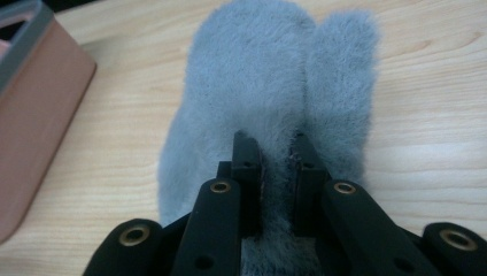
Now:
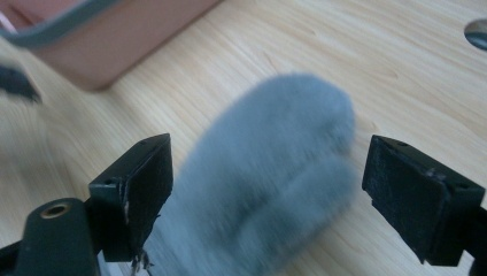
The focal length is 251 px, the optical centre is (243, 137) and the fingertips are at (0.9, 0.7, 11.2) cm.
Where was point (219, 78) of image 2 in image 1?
[129, 131]
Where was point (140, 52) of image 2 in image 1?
[39, 167]
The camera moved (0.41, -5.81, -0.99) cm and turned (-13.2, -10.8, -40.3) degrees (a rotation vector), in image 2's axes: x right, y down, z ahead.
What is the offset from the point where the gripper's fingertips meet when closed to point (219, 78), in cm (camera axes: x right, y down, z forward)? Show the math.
Match in image 1: (129, 131)
Lens distortion: small
With the camera's turn undone = (129, 131) rotated by (13.2, 10.8, 40.3) degrees = (224, 20)
Parallax in y = 20 - 78 = -58 px
Pixels from centre = 20 - 137 = -117 px
Depth = (focal length · move down - pixels from centre · move ahead) / parallax = (251 · (-5.81) - (-117) · (-0.99)) / (-58) = (-1458.31 - 115.83) / (-58) = -1574.14 / (-58) = 27.1 cm
Right of the camera = (x - centre x) · depth / focal length = (219 - 243) · 27.1 / 251 = -2.6 cm
Down from the camera = (y - centre y) · depth / focal length = (78 - 137) · 27.1 / 251 = -6.4 cm
Offset = (right, down, depth) - fingertips = (-2.6, -6.4, 27.1) - (0.9, 0.7, 11.2) = (-3.5, -7.1, 15.9) cm
If I closed now, would that point be between the fingertips? no
